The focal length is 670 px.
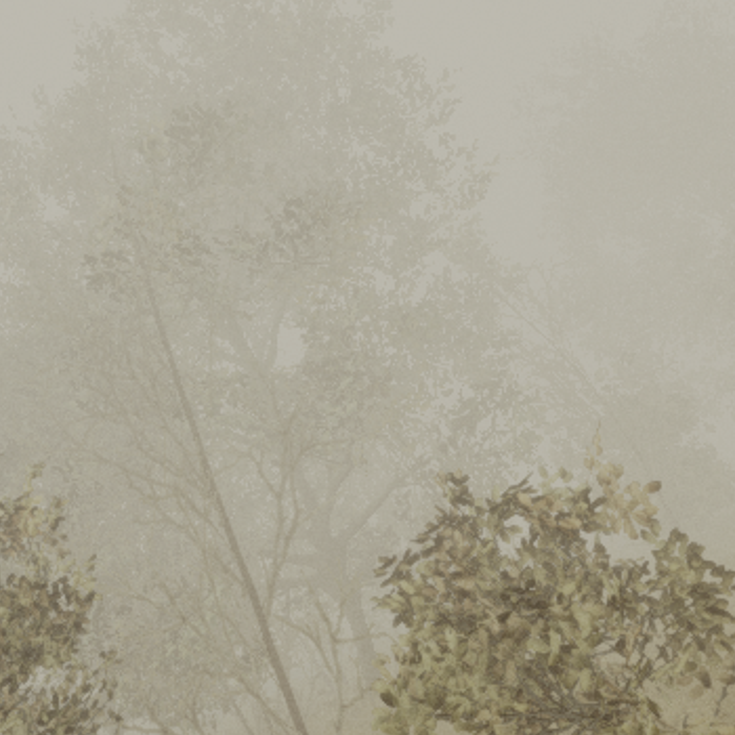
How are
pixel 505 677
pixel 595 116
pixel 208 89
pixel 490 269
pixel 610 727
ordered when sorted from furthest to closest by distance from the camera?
pixel 595 116
pixel 490 269
pixel 208 89
pixel 505 677
pixel 610 727

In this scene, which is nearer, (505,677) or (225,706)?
(505,677)

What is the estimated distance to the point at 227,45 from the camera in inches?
633

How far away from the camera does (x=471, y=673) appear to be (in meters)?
5.50

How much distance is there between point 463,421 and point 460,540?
29.5 ft

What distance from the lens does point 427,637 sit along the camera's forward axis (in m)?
5.89

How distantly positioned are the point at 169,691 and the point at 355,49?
15.9 meters

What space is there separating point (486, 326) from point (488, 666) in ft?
52.2

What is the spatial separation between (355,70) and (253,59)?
2.84 metres

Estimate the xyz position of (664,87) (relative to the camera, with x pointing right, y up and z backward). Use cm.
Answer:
(1103, 1071, -2648)

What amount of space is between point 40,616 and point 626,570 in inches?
195

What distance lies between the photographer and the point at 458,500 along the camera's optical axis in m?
6.30

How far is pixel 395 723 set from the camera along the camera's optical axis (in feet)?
16.6

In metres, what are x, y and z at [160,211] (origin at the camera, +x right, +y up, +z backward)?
(-3.22, 2.44, -9.94)

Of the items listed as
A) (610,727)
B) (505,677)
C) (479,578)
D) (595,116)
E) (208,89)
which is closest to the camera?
(610,727)

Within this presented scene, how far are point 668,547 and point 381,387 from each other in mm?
7744

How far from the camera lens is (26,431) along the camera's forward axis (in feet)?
46.0

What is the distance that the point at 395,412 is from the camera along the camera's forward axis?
1329cm

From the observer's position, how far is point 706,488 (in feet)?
70.6

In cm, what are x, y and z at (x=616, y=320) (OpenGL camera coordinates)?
(1053, 218, -3057)

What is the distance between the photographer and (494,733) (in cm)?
518

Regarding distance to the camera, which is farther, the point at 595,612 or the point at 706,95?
the point at 706,95

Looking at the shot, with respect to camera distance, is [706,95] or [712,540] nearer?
[712,540]
